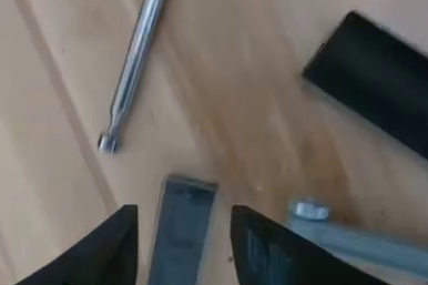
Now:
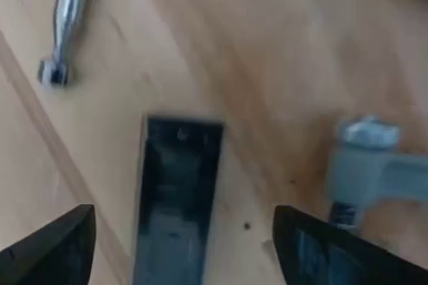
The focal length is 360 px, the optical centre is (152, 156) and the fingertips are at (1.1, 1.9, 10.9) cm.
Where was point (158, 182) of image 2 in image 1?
[169, 223]
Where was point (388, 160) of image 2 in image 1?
[321, 229]
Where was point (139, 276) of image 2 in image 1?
out of view
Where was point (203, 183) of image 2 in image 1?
[199, 226]
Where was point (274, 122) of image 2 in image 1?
[253, 192]
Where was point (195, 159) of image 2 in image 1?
[195, 210]
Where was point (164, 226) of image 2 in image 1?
[171, 253]
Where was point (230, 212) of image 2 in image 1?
[217, 248]
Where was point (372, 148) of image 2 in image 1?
[310, 219]
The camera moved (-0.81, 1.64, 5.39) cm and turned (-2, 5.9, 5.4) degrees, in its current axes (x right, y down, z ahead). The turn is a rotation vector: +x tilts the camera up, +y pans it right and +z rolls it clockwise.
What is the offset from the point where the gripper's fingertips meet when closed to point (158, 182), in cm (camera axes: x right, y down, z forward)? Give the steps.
In image 1: (169, 223)
Lens distortion: small
With the camera's turn undone = (169, 223) rotated by (2, -5.9, -5.4) degrees = (138, 210)
Shift in y = 210 - 182 = 28 px
Pixels from centre = 210 - 156 = 54 px
Depth = (focal length * move down - pixels from centre * move ahead) / shift = (360 * 1.64 - 54 * 5.39) / 28 = (590.4 - 291.06) / 28 = 299.34 / 28 = 10.7 cm
Right of the camera = (x - centre x) * depth / focal length = (158 - 152) * 10.7 / 360 = 0.2 cm
Down from the camera = (y - centre y) * depth / focal length = (182 - 156) * 10.7 / 360 = 0.8 cm
From the fingertips = (right, down, depth) - fingertips = (0.2, 0.8, 10.7) - (1.1, 1.9, 10.9) = (-0.9, -1.1, -0.2) cm
Between the fingers? maybe
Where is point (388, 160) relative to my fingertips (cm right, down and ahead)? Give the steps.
In image 1: (321, 229)
Lens distortion: small
With the camera's turn undone = (321, 229) rotated by (2, -5.9, -5.4) degrees = (282, 200)
Shift in x = 282 - 388 = -106 px
Pixels from centre = 282 - 152 = 130 px
Depth = (focal length * move right - pixels from centre * move ahead) / shift = (360 * (-0.81) - 130 * 5.39) / (-106) = (-291.6 - 700.7) / (-106) = -992.3 / (-106) = 9.4 cm
Right of the camera = (x - centre x) * depth / focal length = (388 - 152) * 9.4 / 360 = 6.2 cm
Down from the camera = (y - centre y) * depth / focal length = (160 - 156) * 9.4 / 360 = 0.1 cm
From the fingertips = (right, down, depth) - fingertips = (6.2, 0.1, 9.4) - (1.1, 1.9, 10.9) = (5.1, -1.8, -1.5) cm
Between the fingers? no
